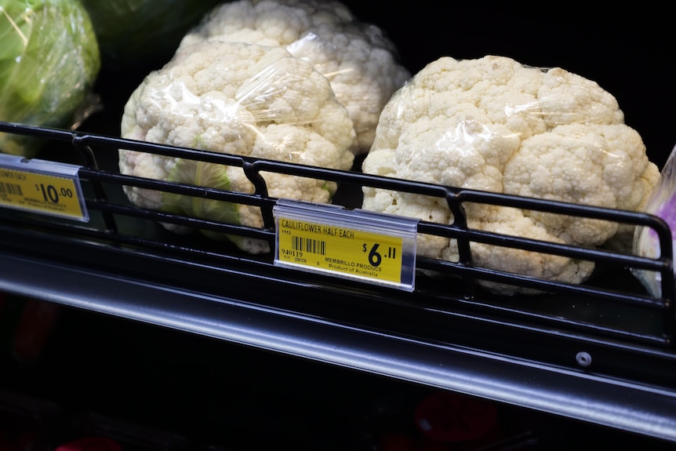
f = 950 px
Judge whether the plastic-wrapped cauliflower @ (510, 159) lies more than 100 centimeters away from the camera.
Nope
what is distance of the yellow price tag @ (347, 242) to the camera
48.8 centimeters
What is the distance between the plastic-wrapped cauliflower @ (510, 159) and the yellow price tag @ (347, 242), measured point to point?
10.1 centimeters
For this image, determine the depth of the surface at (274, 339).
52.9 centimeters
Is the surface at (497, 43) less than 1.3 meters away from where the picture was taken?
Yep
